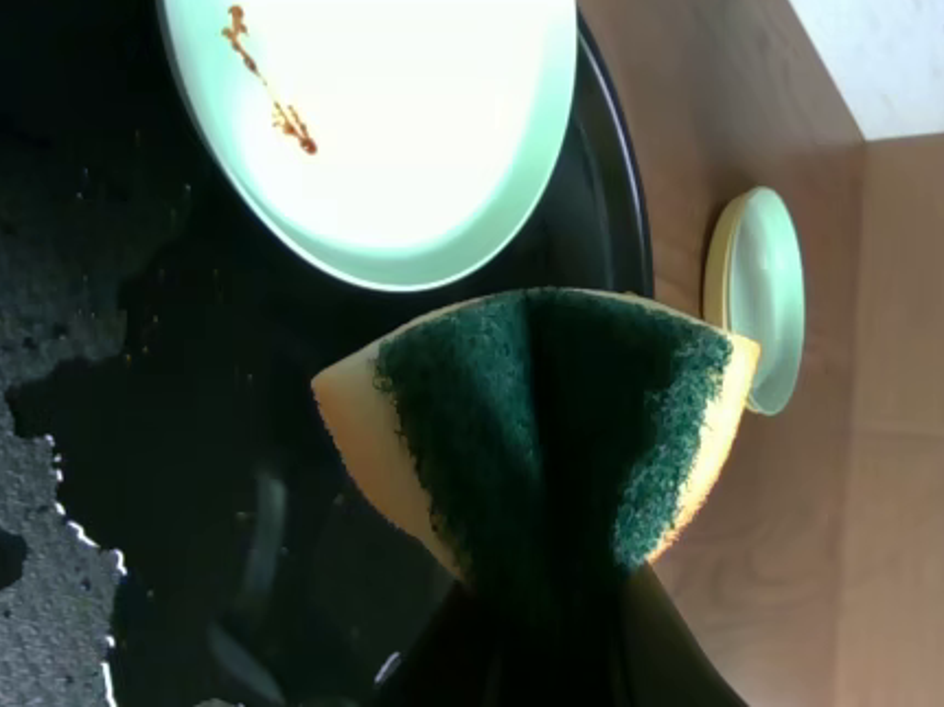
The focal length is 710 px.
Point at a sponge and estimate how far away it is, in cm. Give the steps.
Location: (531, 419)
Edges: (435, 313), (682, 527)
Size in pixels = √((682 - 435)² + (527 - 313)²) = 327 px
Real size ≈ 3.7 cm
Distance = focal length × real size / size in pixels = 710 × 3.7 / 327 = 8.0 cm
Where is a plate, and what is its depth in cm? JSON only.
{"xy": [375, 31], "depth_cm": 25.8}
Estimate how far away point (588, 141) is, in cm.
37.8
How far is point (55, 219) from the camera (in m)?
0.179
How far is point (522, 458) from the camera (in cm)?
7.8
